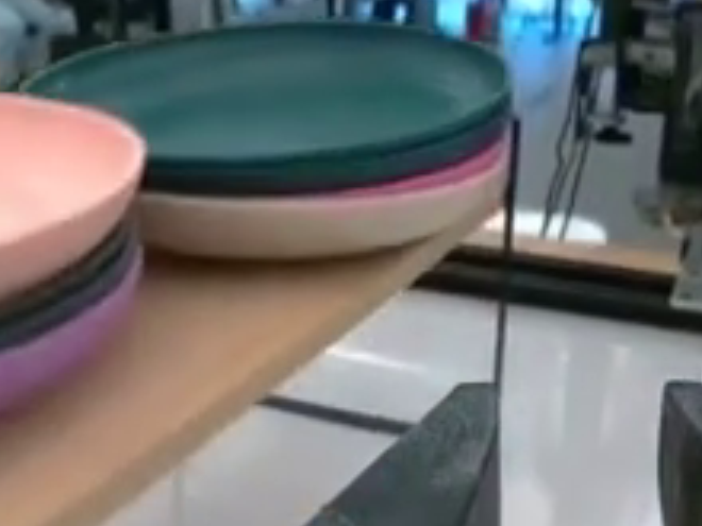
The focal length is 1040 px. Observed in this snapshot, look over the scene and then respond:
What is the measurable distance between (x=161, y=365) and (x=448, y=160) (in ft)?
0.474

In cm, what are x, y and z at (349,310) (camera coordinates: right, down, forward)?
(0.1, 1.6, 35.0)

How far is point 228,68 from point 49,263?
241mm

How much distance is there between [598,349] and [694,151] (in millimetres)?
148

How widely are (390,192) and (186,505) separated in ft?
0.707

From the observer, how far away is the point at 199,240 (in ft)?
1.172

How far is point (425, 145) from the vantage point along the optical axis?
37.8 centimetres

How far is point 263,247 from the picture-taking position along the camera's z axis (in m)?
0.356

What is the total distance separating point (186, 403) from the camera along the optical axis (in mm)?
278

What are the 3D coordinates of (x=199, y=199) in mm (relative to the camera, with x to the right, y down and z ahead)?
(-49, -21, 355)

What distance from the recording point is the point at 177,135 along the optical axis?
17.45 inches

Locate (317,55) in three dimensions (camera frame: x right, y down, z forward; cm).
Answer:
(-1.4, -9.7, 48.9)

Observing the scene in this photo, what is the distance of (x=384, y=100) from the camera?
0.459 m

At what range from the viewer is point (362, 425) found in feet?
1.886

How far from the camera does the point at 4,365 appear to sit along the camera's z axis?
0.828ft

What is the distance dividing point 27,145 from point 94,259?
0.336 ft

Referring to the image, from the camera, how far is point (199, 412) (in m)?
0.276
